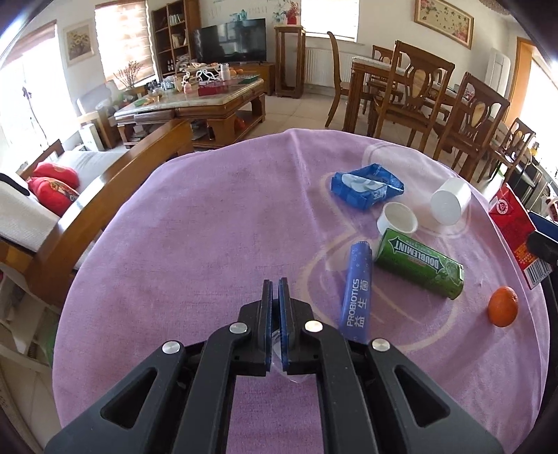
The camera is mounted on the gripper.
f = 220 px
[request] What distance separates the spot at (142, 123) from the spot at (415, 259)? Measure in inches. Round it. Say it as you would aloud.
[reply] eighty inches
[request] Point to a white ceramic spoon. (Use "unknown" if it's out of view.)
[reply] unknown
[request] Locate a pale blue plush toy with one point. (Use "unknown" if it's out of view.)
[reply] unknown
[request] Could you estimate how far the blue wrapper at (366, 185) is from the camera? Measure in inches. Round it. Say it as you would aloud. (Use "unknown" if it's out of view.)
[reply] seven inches
